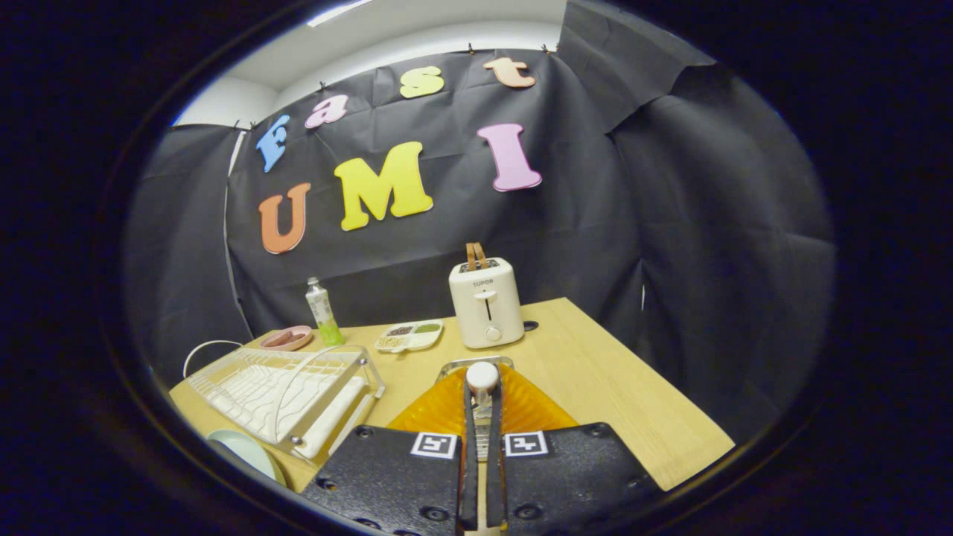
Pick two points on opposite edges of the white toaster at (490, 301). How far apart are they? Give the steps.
Actual size ≈ 11.3 cm
Opposite edges: (455, 309), (517, 296)
Size in pixels = sqrt((517 - 455)^2 + (309 - 296)^2) = 63 px
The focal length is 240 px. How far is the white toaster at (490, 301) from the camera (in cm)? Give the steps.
Depth = focal length * actual size / size in pixels = 240 * 11.3 / 63 = 43.0 cm
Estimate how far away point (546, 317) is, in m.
0.584
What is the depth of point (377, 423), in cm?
22.5
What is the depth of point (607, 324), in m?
0.779
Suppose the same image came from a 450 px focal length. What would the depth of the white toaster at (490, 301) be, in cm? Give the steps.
Depth = focal length * actual size / size in pixels = 450 * 11.3 / 63 = 80.7 cm
